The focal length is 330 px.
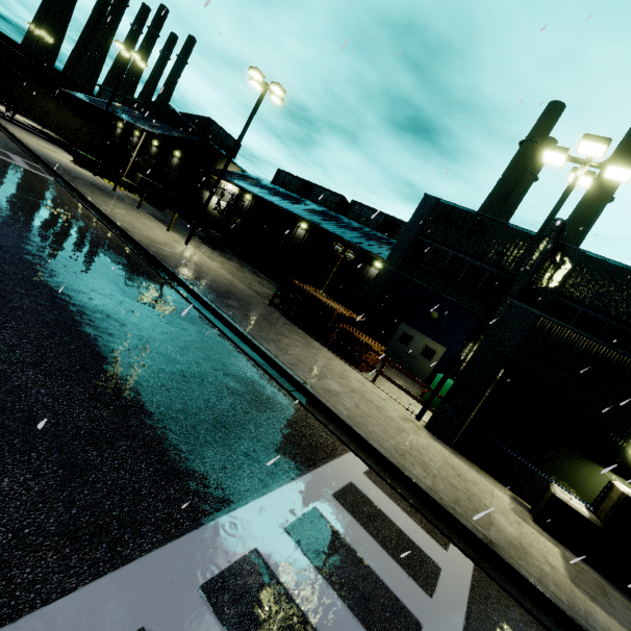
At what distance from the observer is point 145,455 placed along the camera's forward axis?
427 cm

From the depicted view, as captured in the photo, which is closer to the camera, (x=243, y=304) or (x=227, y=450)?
(x=227, y=450)

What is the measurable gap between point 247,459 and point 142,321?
440 cm

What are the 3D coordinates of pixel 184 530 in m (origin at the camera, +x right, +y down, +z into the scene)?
(-1.41, 2.32, 3.65)

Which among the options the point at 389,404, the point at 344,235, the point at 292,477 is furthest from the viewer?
the point at 344,235

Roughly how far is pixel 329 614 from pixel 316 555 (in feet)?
2.20

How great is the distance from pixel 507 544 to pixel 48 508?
25.8 ft

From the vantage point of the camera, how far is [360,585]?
4246 mm

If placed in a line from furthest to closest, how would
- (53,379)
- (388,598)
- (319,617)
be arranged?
(53,379) → (388,598) → (319,617)

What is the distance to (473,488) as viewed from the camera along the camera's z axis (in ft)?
28.0

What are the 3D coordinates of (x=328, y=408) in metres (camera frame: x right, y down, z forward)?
(0.32, 2.29, 8.26)

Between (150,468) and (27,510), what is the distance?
4.13 ft

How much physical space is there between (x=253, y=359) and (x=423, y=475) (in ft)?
16.5

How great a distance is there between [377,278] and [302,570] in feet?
61.1

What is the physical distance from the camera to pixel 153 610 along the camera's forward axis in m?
2.85

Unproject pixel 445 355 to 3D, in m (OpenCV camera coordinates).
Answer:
(7.32, 2.26, 18.90)

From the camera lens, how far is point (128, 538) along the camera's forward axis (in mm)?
3258

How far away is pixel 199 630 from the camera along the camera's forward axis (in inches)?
114

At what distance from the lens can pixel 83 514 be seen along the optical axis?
324cm

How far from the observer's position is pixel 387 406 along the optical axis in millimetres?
11179

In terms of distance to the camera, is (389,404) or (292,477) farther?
(389,404)

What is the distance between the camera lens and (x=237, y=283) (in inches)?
666

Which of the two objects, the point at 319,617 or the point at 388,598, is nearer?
the point at 319,617
